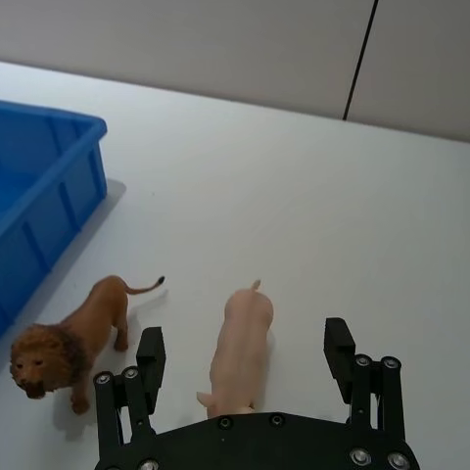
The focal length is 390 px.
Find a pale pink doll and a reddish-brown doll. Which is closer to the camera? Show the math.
Pale pink doll: at (244, 347), depth ≈ 21.1 cm
Reddish-brown doll: at (70, 343), depth ≈ 18.7 cm
Compare the depths: 18.7 < 21.1
Closer: reddish-brown doll
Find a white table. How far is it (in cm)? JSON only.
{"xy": [431, 225], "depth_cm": 35.8}
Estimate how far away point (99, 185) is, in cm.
34.1
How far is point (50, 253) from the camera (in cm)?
28.9
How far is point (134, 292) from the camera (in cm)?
26.5
